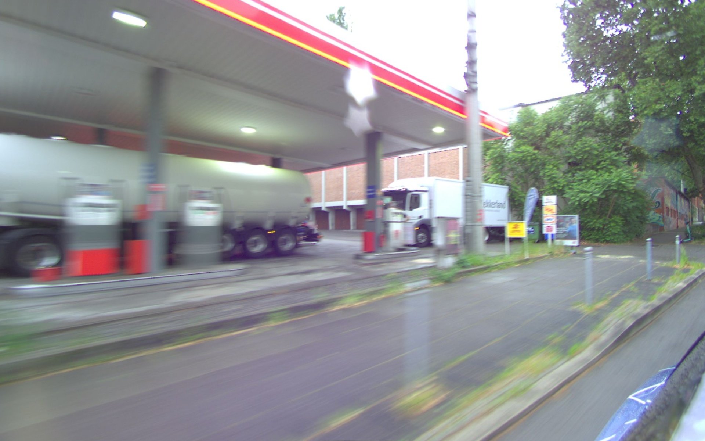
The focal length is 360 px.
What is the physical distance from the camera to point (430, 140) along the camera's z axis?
1532 centimetres

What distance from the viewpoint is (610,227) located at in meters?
20.7

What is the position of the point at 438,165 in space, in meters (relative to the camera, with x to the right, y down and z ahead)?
(8.40, -4.52, 33.66)

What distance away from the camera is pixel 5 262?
8.14 m

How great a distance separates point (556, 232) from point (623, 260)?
3.72m

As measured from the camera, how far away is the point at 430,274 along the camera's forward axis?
815 cm

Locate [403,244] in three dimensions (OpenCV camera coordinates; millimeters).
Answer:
(2613, 1298, 17142)

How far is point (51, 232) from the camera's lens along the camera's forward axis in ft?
29.2

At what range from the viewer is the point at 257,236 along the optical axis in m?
13.1

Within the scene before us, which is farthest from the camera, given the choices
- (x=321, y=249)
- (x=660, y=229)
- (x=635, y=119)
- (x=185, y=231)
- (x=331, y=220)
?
(x=331, y=220)

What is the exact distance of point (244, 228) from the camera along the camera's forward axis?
12.7 meters

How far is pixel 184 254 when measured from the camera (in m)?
8.92

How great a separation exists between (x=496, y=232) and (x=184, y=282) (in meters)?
20.2

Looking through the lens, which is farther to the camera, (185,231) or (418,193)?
(418,193)

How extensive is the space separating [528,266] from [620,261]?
369 cm

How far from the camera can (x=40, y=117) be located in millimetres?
12020

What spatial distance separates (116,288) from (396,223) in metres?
9.43

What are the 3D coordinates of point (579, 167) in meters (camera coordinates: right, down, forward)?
(15.13, -3.08, 23.84)

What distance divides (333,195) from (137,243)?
3472 cm

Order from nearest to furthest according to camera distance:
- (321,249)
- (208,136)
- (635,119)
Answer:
(208,136) → (321,249) → (635,119)

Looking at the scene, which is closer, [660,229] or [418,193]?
[418,193]

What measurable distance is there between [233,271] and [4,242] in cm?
503

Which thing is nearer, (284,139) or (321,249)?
(284,139)
